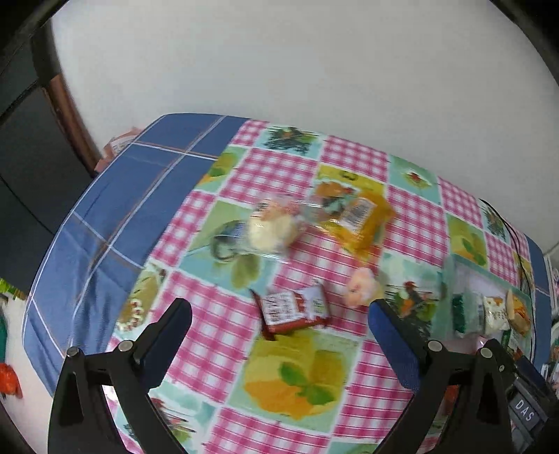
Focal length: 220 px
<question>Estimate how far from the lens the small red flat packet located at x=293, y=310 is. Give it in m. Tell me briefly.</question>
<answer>It's 0.204 m away.</answer>
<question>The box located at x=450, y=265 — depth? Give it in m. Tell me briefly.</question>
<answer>The depth is 0.225 m.</answer>
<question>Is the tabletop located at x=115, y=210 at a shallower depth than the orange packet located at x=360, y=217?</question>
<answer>No.</answer>
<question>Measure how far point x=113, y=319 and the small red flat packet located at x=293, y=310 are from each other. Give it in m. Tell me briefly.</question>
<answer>Around 0.236 m.</answer>
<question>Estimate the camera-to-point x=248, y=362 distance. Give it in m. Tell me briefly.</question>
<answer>0.199 m from the camera.</answer>
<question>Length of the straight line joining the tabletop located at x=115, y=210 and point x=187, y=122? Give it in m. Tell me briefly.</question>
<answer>Somewhere around 0.276 m.</answer>
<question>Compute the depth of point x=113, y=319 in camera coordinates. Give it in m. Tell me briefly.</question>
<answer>It's roughly 0.208 m from the lens.</answer>
